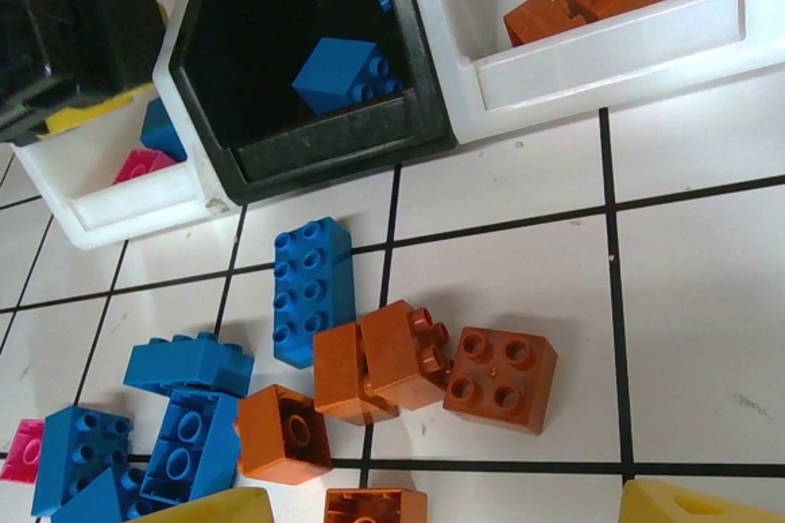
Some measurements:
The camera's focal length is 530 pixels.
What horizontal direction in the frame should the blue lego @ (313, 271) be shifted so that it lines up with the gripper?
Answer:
right
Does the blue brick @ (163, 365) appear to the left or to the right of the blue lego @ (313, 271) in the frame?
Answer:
left
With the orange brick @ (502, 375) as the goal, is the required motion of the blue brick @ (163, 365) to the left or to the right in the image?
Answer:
right
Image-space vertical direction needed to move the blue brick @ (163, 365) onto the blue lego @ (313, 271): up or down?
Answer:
up
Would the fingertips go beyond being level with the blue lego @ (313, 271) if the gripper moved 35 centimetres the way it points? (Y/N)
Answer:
Y
